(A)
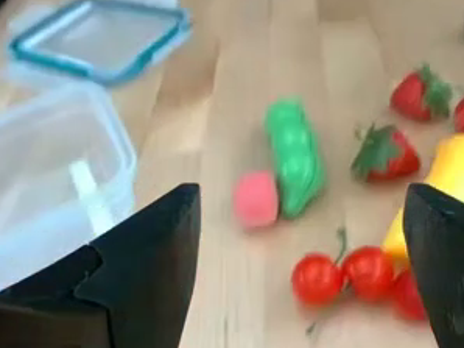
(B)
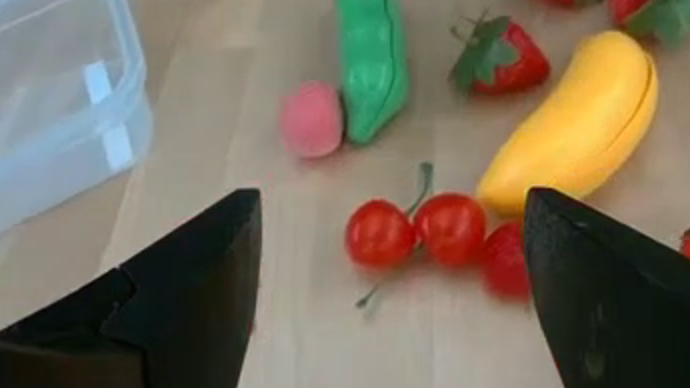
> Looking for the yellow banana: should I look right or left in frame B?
Right.
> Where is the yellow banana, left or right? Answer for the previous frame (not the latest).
Right.
